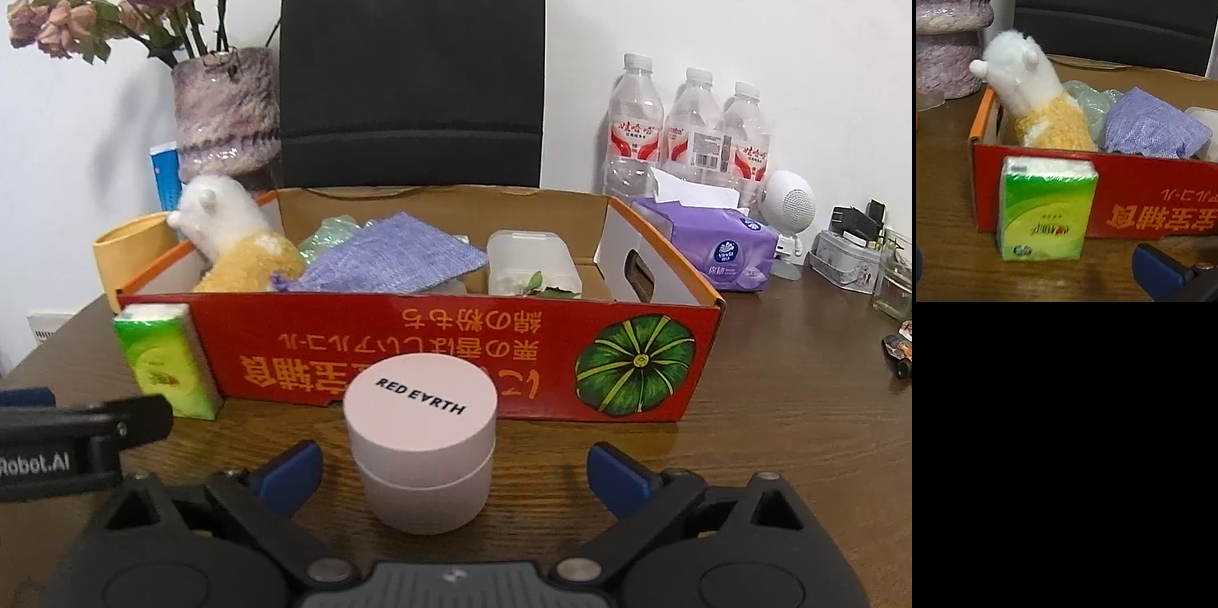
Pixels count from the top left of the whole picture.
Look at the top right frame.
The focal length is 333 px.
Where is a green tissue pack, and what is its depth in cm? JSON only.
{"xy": [1045, 210], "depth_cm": 17.9}
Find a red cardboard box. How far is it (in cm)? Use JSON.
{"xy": [1157, 205], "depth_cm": 20.6}
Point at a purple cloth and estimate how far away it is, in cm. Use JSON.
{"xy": [1152, 126], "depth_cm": 26.1}
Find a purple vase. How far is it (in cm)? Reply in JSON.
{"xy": [942, 8], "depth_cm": 35.7}
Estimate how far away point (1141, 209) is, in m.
0.21
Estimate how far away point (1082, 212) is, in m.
0.18
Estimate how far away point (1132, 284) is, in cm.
19.2
